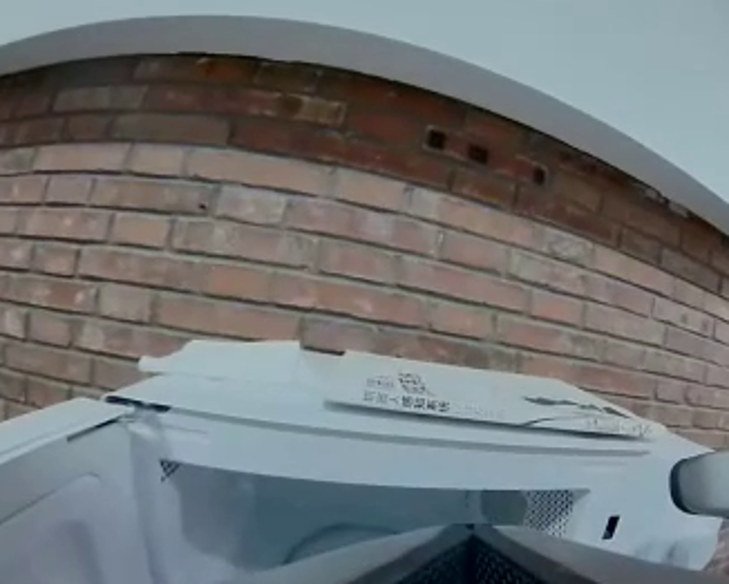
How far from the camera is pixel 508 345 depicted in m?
0.535

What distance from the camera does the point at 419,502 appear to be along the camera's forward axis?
0.403m

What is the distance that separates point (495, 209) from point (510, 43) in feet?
0.853

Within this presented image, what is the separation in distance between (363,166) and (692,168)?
57.3 cm

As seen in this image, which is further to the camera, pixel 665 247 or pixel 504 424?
pixel 665 247

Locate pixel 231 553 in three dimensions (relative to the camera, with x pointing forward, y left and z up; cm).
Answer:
(28.7, 15.1, -25.3)

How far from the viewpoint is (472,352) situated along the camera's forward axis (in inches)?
21.03

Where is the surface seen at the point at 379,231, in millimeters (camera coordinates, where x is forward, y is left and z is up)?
(544, -21, 95)

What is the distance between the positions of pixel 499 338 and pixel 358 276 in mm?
256

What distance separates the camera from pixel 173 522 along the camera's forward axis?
6.96 inches

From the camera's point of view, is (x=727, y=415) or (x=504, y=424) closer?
(x=504, y=424)

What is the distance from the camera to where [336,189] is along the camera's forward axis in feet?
1.798

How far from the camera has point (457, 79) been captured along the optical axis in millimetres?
461

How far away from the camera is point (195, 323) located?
0.539m

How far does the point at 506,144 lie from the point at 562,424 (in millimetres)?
524

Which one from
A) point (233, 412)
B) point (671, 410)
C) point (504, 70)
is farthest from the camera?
point (671, 410)

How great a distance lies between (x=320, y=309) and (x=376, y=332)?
9.3 cm

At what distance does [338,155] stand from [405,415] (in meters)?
0.469

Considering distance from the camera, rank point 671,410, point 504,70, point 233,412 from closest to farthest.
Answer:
point 233,412 → point 504,70 → point 671,410

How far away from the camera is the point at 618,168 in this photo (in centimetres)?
54.9

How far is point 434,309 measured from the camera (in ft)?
1.763

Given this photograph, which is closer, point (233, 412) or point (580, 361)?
point (233, 412)

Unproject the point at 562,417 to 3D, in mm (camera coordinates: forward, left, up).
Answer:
(187, -129, -82)
